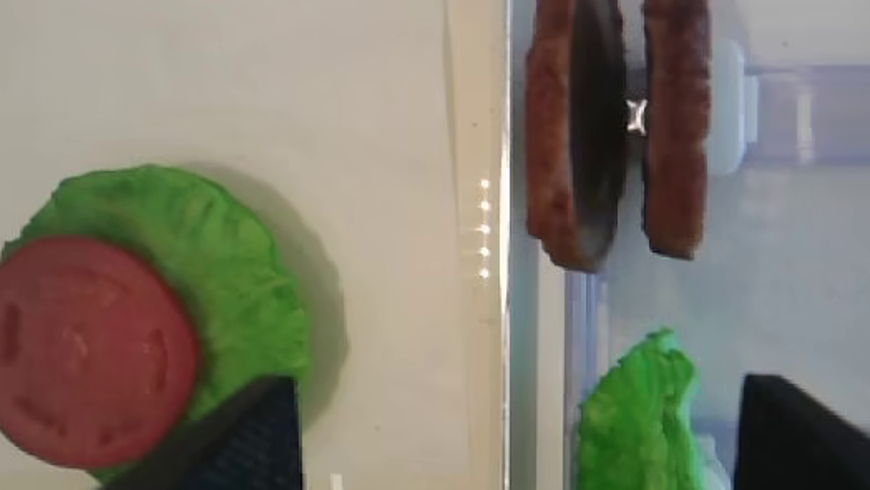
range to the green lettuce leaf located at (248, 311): 286 millimeters
